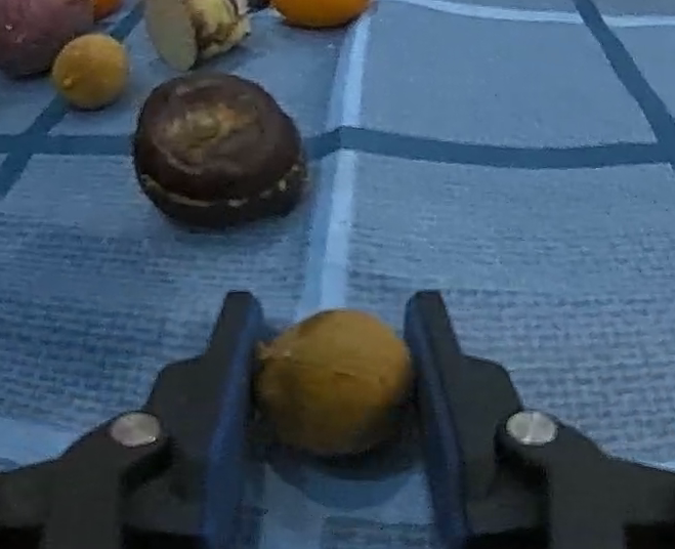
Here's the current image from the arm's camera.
Give me the depth of the small brown fruit @ (334, 396).

3.9 inches

camera to the spot at pixel (295, 357) distance pls

4.0 inches

So how far away from us is the spot at pixel (462, 121) in this picture?

7.3 inches

Is the spot at pixel (13, 426) less than 3 inches out from the lens?

no

Between the spot at pixel (181, 101) and the spot at pixel (104, 53), which is further from where the shot was taken?

the spot at pixel (104, 53)

Say how far the spot at pixel (139, 519) is from the spot at pixel (295, 357).

1.6 inches

distance from camera to the spot at pixel (139, 519)?

2.6 inches

